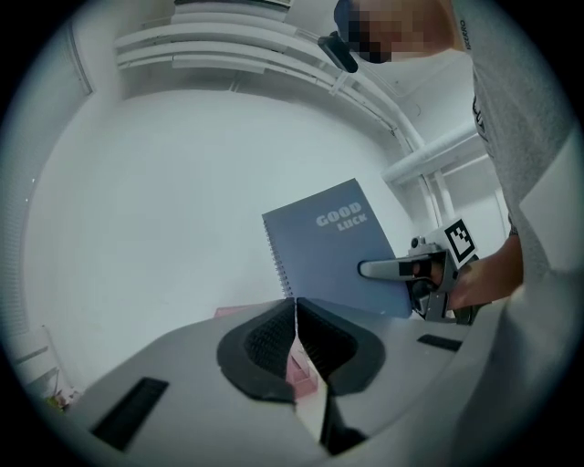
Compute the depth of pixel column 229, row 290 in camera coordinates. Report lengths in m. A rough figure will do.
0.55 m
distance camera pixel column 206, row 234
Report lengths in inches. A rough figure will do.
22 in
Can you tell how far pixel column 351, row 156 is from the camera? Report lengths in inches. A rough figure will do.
43 in
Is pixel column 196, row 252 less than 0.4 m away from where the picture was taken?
no
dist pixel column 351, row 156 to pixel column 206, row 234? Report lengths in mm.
1265 mm
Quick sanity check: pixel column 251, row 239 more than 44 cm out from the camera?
yes
